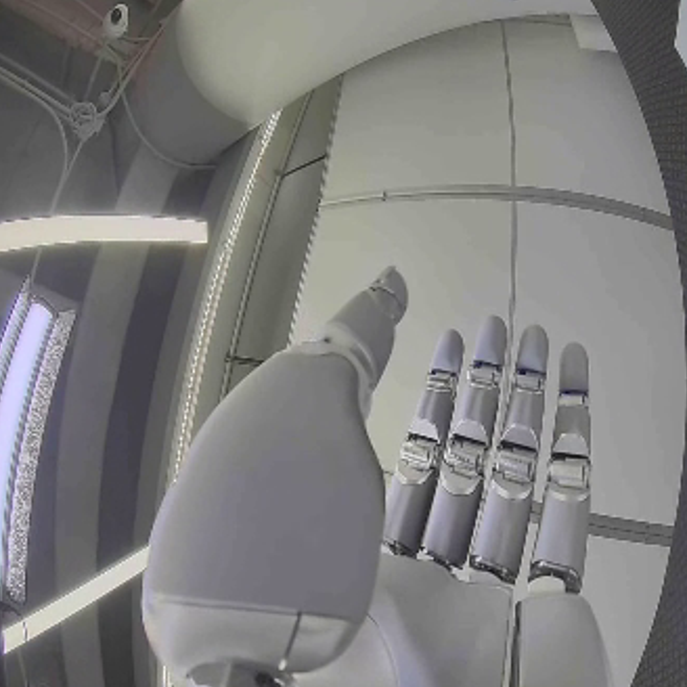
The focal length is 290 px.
the point at column 187, row 149 z-depth - 1.619 meters
the point at column 503, row 273 z-depth - 0.843 meters
the point at column 151, row 313 z-depth - 1.631 meters
the point at column 528, row 118 z-depth - 0.874 meters
the point at column 151, row 168 z-depth - 1.549 meters
the point at column 422, row 275 z-depth - 0.987 meters
distance from the point at column 503, row 187 to the point at column 528, row 118 - 0.314 meters
